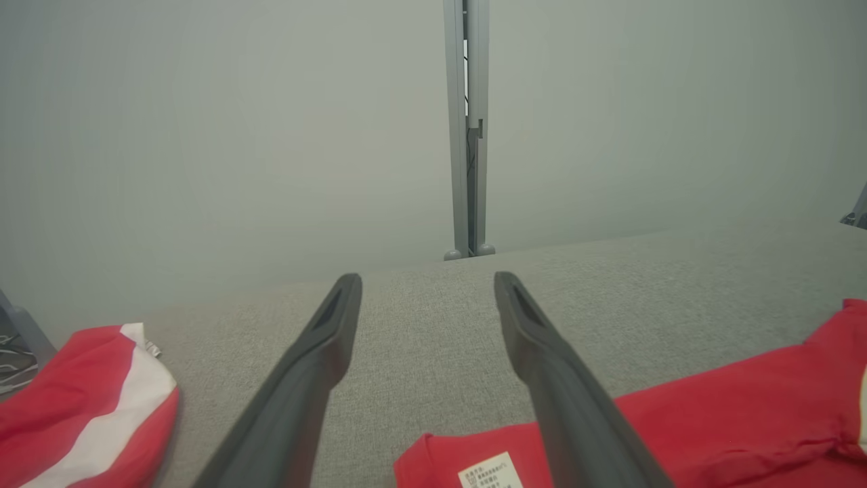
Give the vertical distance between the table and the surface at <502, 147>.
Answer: The surface at <502, 147> is 3.9 inches above the table.
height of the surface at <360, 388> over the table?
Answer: Measured up from the table, the surface at <360, 388> is at 0.0 inches.
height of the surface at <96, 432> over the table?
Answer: Measured up from the table, the surface at <96, 432> is at 0.6 inches.
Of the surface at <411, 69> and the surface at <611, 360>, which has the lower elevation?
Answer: The one that's lower is the surface at <611, 360>.
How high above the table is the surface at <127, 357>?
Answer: The surface at <127, 357> is 1.3 inches above the table.
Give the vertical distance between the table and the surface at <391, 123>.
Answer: Measured up from the table, the surface at <391, 123> is at 6.4 inches.
